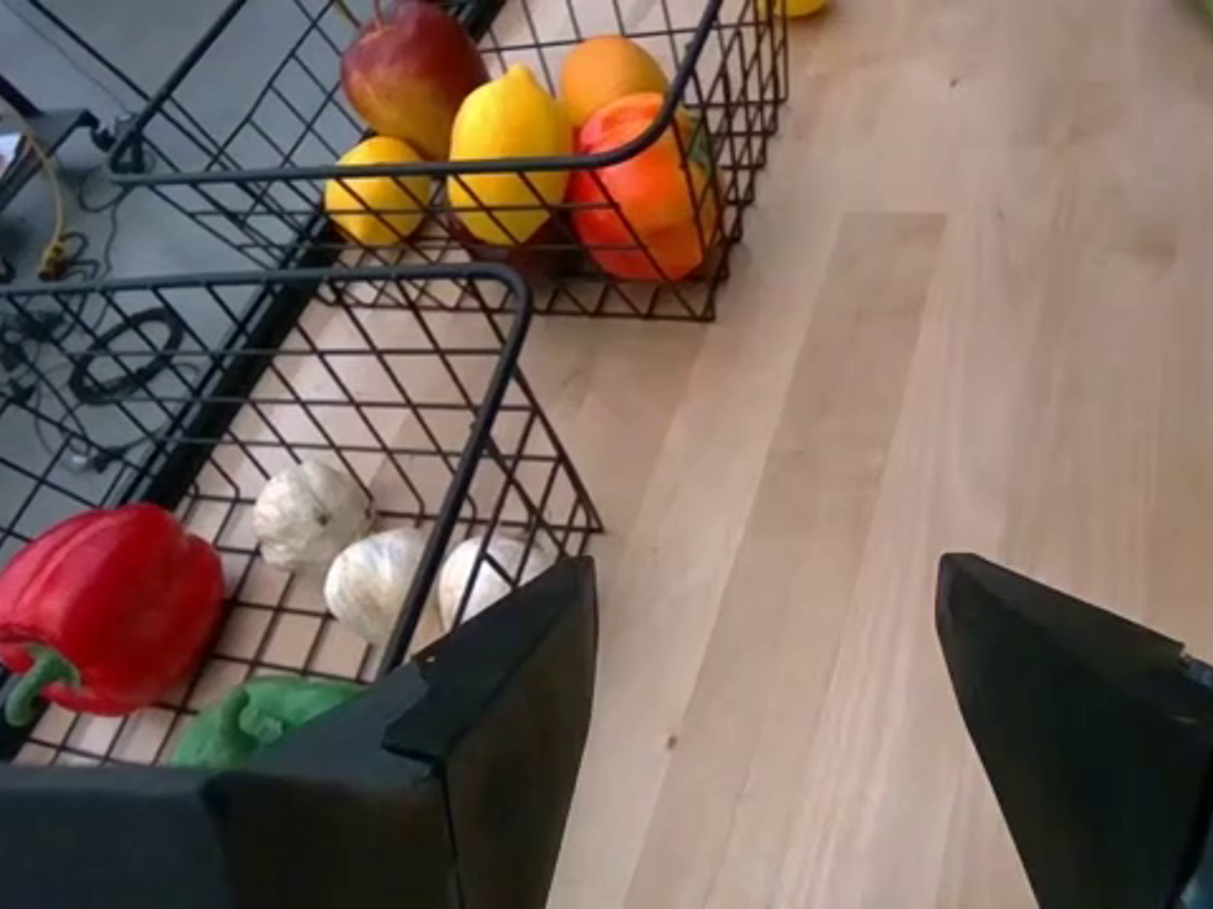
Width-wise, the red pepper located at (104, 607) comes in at 8.0 cm.
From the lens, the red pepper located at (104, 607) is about 31.6 cm away.
